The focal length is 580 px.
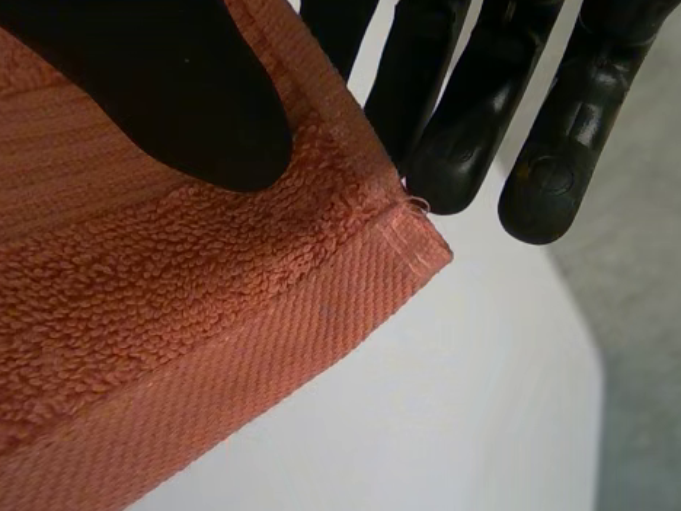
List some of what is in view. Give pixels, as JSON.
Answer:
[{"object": "towel", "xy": [120, 319]}]

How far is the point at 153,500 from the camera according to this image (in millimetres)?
158

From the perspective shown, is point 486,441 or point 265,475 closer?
point 265,475

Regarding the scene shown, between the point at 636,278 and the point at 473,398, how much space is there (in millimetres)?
319

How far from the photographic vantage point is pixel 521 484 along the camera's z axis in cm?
33.2

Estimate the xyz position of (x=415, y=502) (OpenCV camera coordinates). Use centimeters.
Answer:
(3.2, 10.4, 24.5)

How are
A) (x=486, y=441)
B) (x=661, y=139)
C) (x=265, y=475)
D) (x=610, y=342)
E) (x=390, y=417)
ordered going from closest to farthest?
(x=265, y=475) < (x=390, y=417) < (x=486, y=441) < (x=661, y=139) < (x=610, y=342)

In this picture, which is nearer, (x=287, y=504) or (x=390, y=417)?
(x=287, y=504)

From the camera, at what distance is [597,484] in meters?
0.44

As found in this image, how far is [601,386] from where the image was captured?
1.814 feet

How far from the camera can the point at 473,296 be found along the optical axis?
37.2 centimetres

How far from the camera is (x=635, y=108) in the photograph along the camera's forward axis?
19.50 inches

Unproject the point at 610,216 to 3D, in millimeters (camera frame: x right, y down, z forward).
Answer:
(259, -38, 538)

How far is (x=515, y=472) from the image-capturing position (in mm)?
332

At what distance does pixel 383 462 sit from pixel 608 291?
41.6cm

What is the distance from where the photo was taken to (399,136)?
0.14m

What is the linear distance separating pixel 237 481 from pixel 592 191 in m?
0.47

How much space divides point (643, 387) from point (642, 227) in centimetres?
17.4
